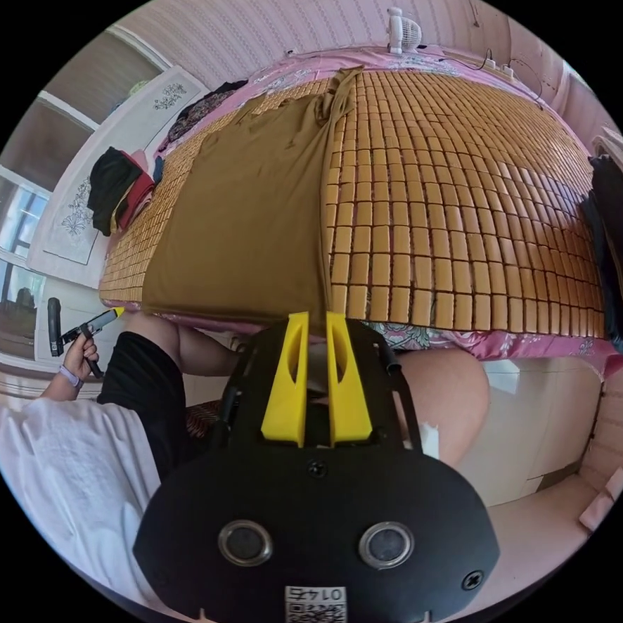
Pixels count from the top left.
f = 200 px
Can you tell how far the spot at pixel [421, 353] is from the camera? Use cm. Number only. 22.5
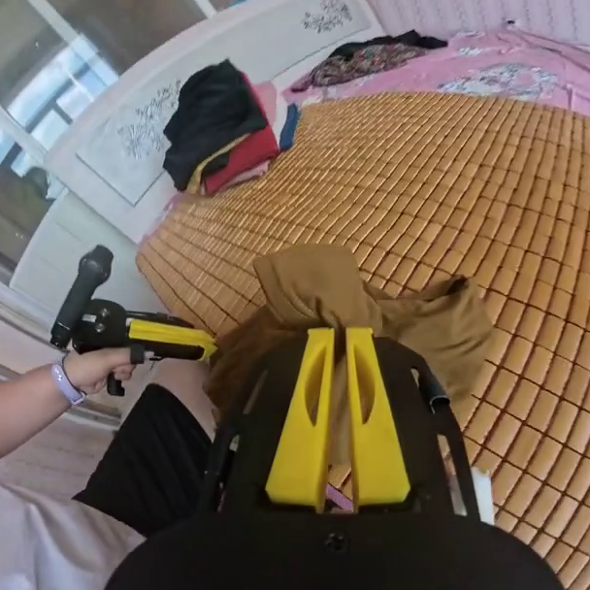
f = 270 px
Can you tell how far the spot at pixel [163, 193] is from the camera? Use cm. Number only. 115.3
